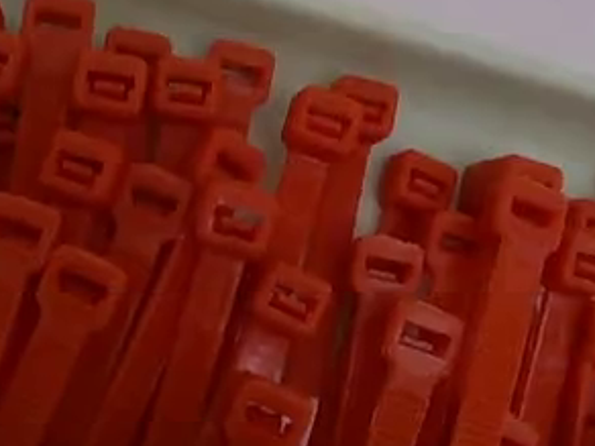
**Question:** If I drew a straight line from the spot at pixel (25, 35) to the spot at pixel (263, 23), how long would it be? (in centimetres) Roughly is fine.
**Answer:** 3 cm

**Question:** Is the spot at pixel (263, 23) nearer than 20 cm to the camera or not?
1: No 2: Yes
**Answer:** 2

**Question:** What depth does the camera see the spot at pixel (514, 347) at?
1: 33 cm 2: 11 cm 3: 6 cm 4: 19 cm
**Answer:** 2

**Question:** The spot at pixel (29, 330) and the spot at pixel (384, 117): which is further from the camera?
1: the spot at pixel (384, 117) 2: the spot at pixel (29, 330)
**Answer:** 1

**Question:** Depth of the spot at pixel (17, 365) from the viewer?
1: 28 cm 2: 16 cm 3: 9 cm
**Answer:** 3

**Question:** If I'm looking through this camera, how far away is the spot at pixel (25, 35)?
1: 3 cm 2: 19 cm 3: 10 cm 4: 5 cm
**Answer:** 3

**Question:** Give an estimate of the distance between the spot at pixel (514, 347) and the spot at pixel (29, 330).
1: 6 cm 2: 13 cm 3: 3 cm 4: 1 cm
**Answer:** 1

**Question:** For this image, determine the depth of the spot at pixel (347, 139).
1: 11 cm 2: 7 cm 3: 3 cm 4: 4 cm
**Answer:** 1

